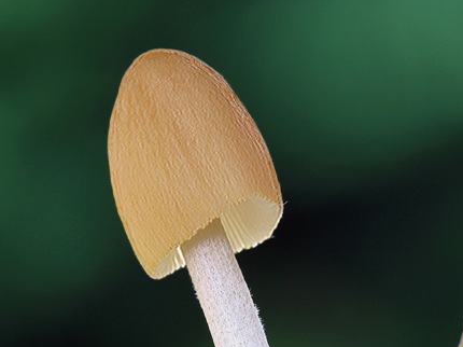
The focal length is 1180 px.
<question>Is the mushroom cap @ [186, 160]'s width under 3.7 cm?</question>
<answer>Yep</answer>
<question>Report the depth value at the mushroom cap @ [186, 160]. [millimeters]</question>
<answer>The camera is 121 mm from the mushroom cap @ [186, 160].</answer>
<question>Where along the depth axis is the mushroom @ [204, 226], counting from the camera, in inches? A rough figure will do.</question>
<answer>The depth is 5 in.</answer>
